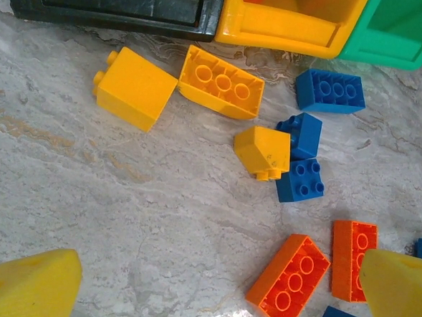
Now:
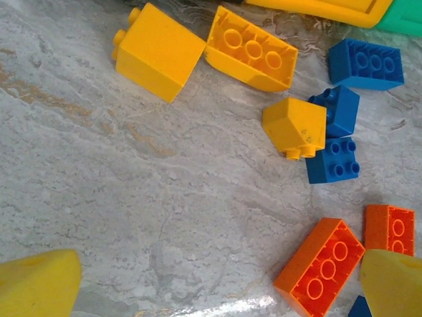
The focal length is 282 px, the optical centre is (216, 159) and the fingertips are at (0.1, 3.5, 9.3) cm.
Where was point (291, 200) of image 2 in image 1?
[262, 218]
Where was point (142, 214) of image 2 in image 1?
[121, 235]
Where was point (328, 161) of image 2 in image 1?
[294, 182]
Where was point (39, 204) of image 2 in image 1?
[25, 229]
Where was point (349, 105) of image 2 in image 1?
[311, 130]
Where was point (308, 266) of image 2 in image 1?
[276, 279]
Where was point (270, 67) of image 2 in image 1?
[239, 97]
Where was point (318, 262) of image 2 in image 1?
[286, 275]
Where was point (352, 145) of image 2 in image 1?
[317, 166]
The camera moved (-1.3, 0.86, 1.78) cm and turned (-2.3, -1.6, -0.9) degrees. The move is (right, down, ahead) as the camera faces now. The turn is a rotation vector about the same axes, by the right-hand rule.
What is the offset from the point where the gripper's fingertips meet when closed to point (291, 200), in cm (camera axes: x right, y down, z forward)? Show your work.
In image 1: (262, 218)
Lens distortion: small
Without the rotation = (262, 218) rotated by (2.3, 1.6, 0.9) degrees = (269, 207)
Parallax in x = 269 - 291 = -22 px
Pixels from centre = 269 - 216 = 53 px
Depth = (focal length * move right - pixels from centre * move ahead) / parallax = (282 * (-1.3) - 53 * 1.78) / (-22) = (-366.6 - 94.34) / (-22) = -460.94 / (-22) = 21.0 cm
Right of the camera = (x - centre x) * depth / focal length = (291 - 216) * 21.0 / 282 = 5.6 cm
Down from the camera = (y - centre y) * depth / focal length = (200 - 159) * 21.0 / 282 = 3.1 cm
Offset = (right, down, depth) - fingertips = (5.6, 3.1, 21.0) - (0.1, 3.5, 9.3) = (5.5, -0.4, 11.7) cm
Is that point where the fingertips would close? no
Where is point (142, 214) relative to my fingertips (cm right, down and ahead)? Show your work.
In image 1: (121, 235)
Lens distortion: small
Without the rotation = (121, 235) rotated by (2.3, 1.6, 0.9) degrees = (129, 221)
Parallax in x = 129 - 142 = -13 px
Pixels from centre = 129 - 216 = -87 px
Depth = (focal length * move right - pixels from centre * move ahead) / parallax = (282 * (-1.3) - (-87) * 1.78) / (-13) = (-366.6 - (-154.86)) / (-13) = -211.74 / (-13) = 16.3 cm
Right of the camera = (x - centre x) * depth / focal length = (142 - 216) * 16.3 / 282 = -4.3 cm
Down from the camera = (y - centre y) * depth / focal length = (214 - 159) * 16.3 / 282 = 3.2 cm
Offset = (right, down, depth) - fingertips = (-4.3, 3.2, 16.3) - (0.1, 3.5, 9.3) = (-4.4, -0.3, 7.0) cm
Is that point where the fingertips would close? no
